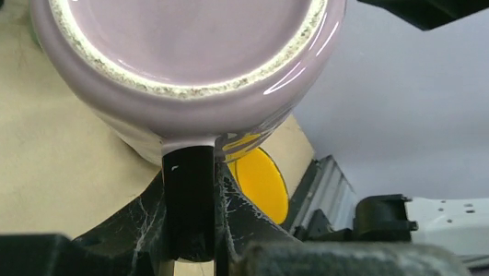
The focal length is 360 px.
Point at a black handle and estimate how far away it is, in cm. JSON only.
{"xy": [189, 166], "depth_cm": 9.2}
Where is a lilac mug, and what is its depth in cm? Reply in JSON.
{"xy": [187, 5], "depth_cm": 8.9}
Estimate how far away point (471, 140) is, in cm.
65.0
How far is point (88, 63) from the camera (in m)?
0.083
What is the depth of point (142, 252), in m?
0.065
